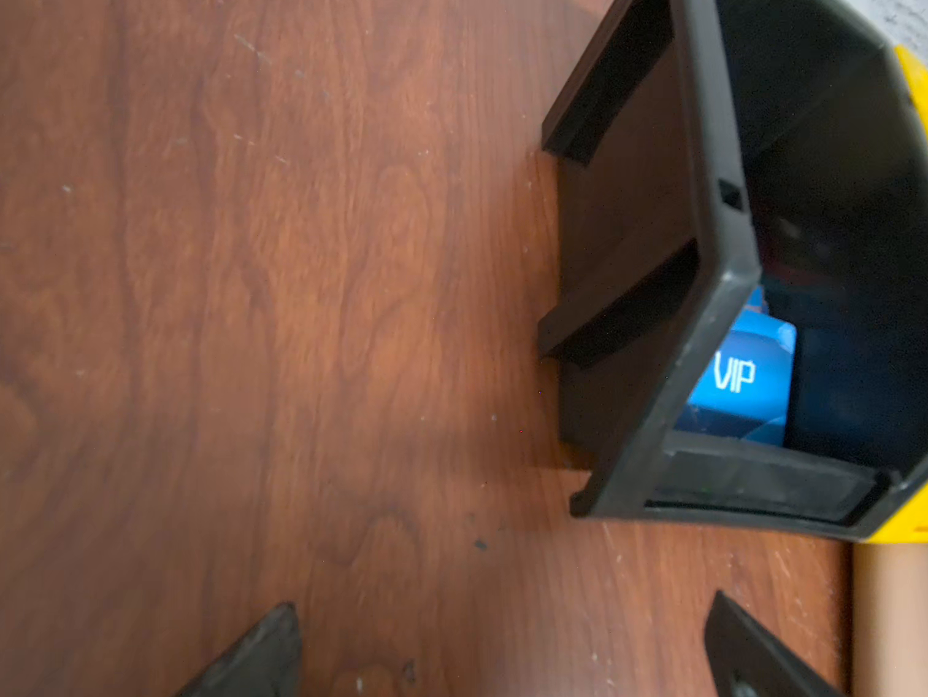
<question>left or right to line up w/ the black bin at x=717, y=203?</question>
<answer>right</answer>
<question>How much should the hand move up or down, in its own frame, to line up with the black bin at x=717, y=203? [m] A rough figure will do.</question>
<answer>up 0.08 m</answer>
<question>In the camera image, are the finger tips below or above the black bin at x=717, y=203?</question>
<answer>below</answer>
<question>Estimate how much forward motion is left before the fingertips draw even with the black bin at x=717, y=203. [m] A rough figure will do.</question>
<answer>about 0.03 m</answer>
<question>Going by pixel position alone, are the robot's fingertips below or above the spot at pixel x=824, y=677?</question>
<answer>above</answer>
